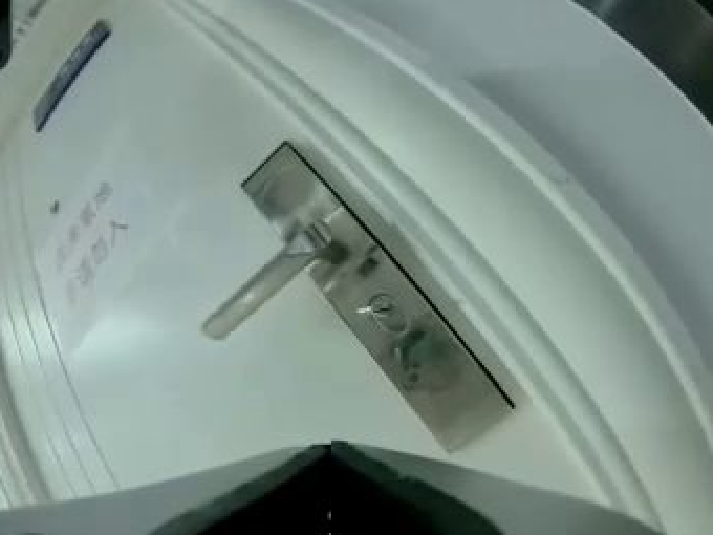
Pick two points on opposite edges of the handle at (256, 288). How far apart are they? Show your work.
Physical size ≈ 12.1 cm
Endpoints: (204, 329), (325, 235)
Size in pixels = sqrt((325 - 204)^2 + (329 - 235)^2) = 153 px
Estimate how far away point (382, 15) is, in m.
0.248
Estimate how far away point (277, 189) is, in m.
0.306
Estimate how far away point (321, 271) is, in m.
0.282
